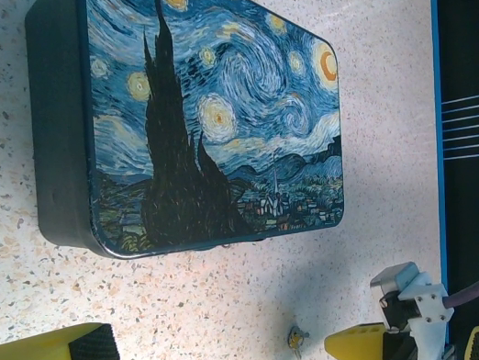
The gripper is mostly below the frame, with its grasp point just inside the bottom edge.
How far to go forward till I'm level with the printed box at pixel column 200, row 120? A rough figure will do.
98mm
How far forward of the tool tip is the key at pixel column 295, row 337, along the tool axis? A rough figure will do.
172mm
Give me the side offset to the printed box at pixel column 200, row 120, measured from the fingertips. A rough figure will do.
Left: 41mm
Determine the left-right offset of the key at pixel column 295, row 337 from the fingertips. A rough figure will do.
Right: 7mm
you need to point at the printed box at pixel column 200, row 120 - up or down in your camera picture?
Up
